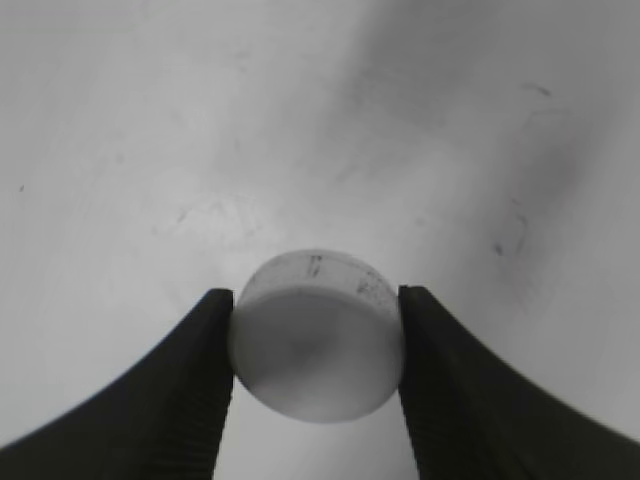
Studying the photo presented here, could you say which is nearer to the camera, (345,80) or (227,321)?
(227,321)

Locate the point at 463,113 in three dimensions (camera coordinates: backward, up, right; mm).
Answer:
(-183, 40, 52)

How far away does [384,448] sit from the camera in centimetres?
22.3

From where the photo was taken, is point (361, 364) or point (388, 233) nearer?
point (361, 364)

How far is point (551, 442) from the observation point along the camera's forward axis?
0.203 ft

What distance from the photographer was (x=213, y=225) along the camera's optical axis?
0.651ft

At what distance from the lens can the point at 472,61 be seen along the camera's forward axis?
0.18m

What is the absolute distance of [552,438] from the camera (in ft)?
0.21

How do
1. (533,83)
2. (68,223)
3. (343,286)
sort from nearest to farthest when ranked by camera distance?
(343,286)
(533,83)
(68,223)

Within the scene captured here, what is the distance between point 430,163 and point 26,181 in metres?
0.16

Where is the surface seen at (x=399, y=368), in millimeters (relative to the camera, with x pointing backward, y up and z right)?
(-103, -31, 16)

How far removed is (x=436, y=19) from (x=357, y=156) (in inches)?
2.18

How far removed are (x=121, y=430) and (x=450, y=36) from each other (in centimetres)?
16.1

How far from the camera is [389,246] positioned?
19.8cm

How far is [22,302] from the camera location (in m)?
0.21

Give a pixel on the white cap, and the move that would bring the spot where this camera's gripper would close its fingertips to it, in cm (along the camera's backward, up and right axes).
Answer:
(317, 334), offset (2.2, 0.3, 0.0)

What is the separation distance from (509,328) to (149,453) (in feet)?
0.57

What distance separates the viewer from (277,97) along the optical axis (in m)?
0.18
